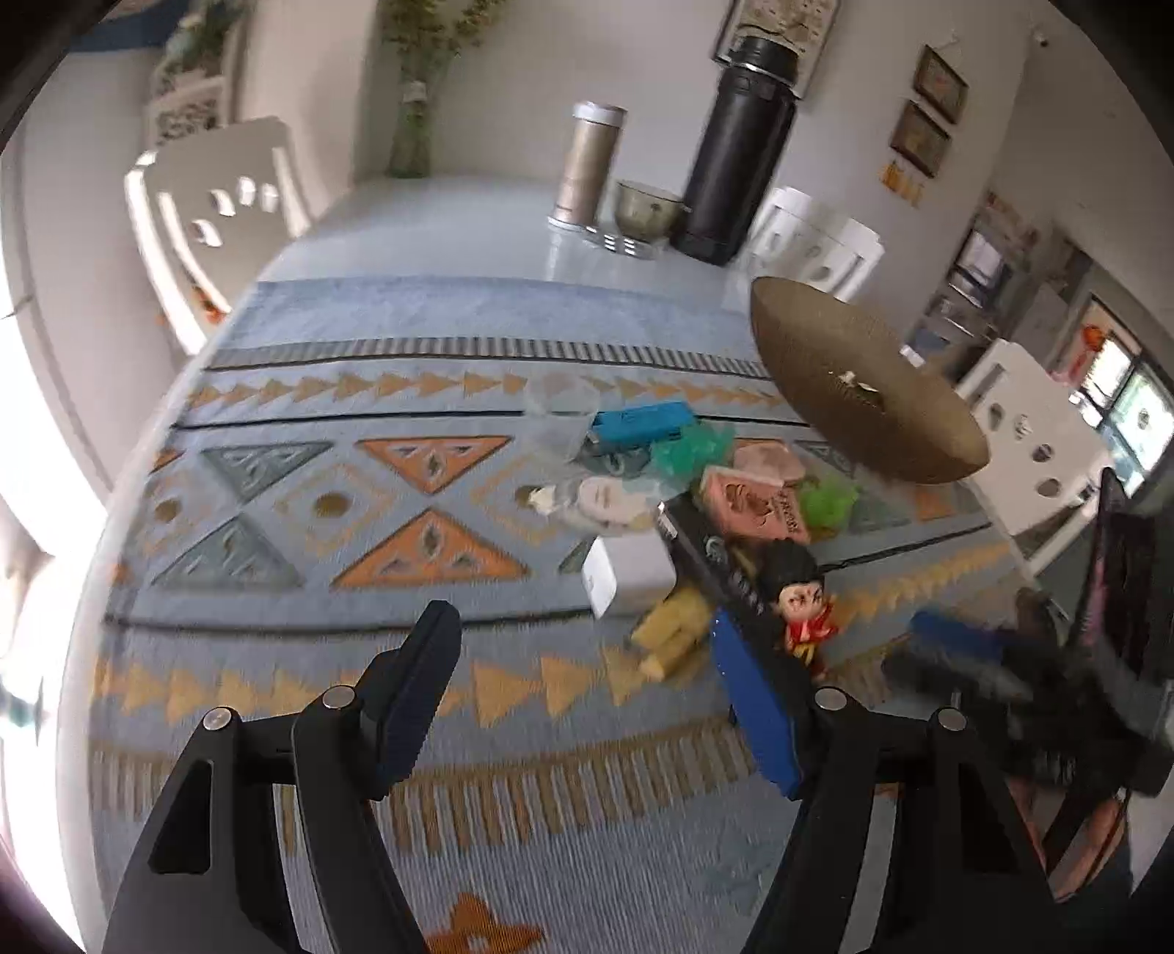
The estimated width of the white block is 1.5 inches.
Along the camera's viewing axis, the big round brown ribbed dish is 10.0 inches out.
From the lens, the white block is about 6.8 inches away.
